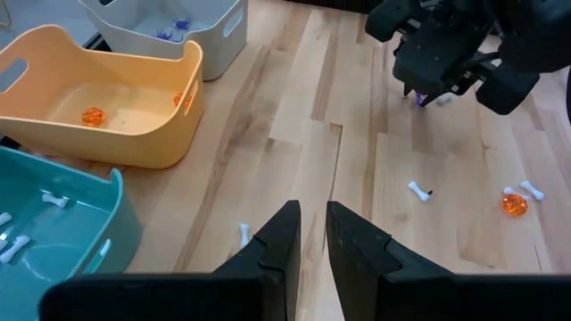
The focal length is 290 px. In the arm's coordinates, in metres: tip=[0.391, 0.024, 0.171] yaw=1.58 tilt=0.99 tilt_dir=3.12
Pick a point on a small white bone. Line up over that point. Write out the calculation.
Small white bone: pixel (526, 184)
Where the gripper would land: (289, 306)
Error right in the image ~ 0.270 m
Error up in the image ~ 0.128 m
Image right, in the arm's axes = (cos(yaw), sin(yaw)) = (cos(1.58), sin(1.58)) = (-0.009, 1.000)
Image up, in the arm's axes = (-sin(yaw), cos(yaw)) = (-1.000, -0.009)
Move = error right * image right + error up * image up = 0.270 * (-0.009, 1.000) + 0.128 * (-1.000, -0.009) = (-0.130, 0.269) m
Goal = tip + move = (0.391, 0.024) + (-0.130, 0.269) = (0.261, 0.293) m
Length of the move = sqrt((-0.130)**2 + 0.269**2) = 0.299 m
Lined up before moving (within 0.02 m)? 0.299 >= 0.02, so no
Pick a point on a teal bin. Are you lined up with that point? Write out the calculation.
Teal bin: pixel (84, 234)
Where the gripper would land: (289, 306)
Error right in the image ~ -0.195 m
Error up in the image ~ 0.058 m
Image right, in the arm's axes = (cos(yaw), sin(yaw)) = (cos(1.58), sin(1.58)) = (-0.009, 1.000)
Image up, in the arm's axes = (-sin(yaw), cos(yaw)) = (-1.000, -0.009)
Move = error right * image right + error up * image up = -0.195 * (-0.009, 1.000) + 0.058 * (-1.000, -0.009) = (-0.056, -0.196) m
Goal = tip + move = (0.391, 0.024) + (-0.056, -0.196) = (0.335, -0.172) m
Length of the move = sqrt((-0.056)**2 + (-0.196)**2) = 0.204 m
Lined up (within 0.02 m)? 0.204 >= 0.02, so no
